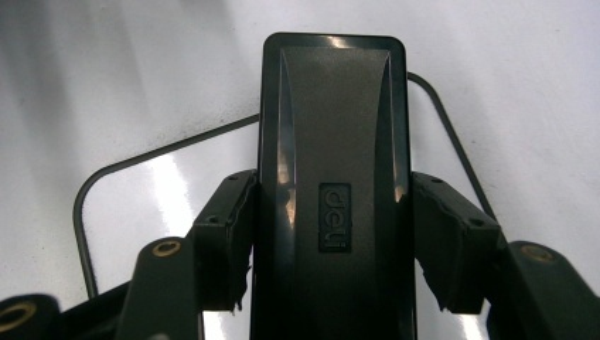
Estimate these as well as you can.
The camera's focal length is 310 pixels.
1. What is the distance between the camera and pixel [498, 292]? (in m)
0.061 meters
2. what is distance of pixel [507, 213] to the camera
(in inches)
5.0 inches
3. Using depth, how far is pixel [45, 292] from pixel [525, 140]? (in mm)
213 millimeters
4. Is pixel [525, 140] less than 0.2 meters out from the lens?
Yes
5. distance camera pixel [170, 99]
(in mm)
141 millimeters
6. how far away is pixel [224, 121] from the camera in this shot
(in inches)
5.4 inches
